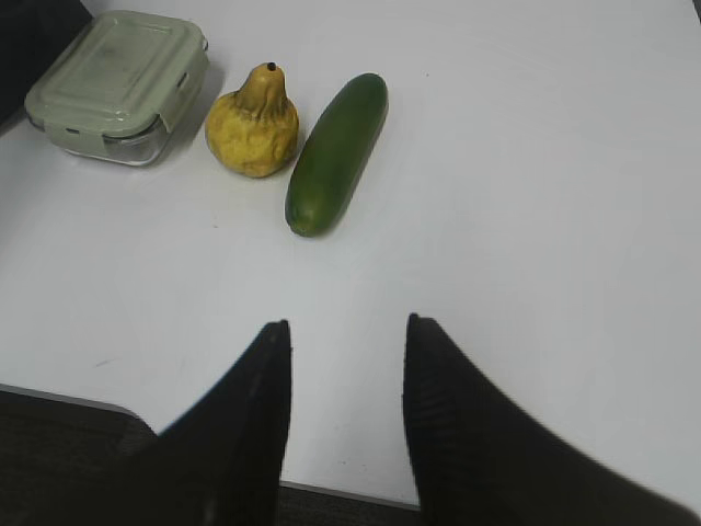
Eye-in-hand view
Q1. Which side of the gripper jaws is the lunch box near column 118, row 87 on in the image, right or left?
A1. left

Q2. How should the gripper move laterally to line up with the pear: to the right or to the left?
A2. left

Q3. To put the lunch box near column 118, row 87 where the cucumber is, should it go right or left in the photo?
A3. right

Q4. Determine whether a 400 mm forward translation of the gripper leaves the fingertips short of the point level with the cucumber. (Y/N)
A4. N

